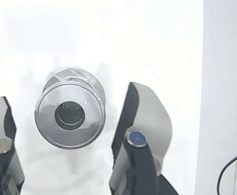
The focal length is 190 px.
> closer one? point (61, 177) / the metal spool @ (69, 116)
the metal spool @ (69, 116)
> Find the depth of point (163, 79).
~19.1cm
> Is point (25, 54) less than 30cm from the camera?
yep
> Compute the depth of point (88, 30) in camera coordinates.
~17.0cm
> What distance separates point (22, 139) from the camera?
~18.0cm
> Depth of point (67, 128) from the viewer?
~12.6cm
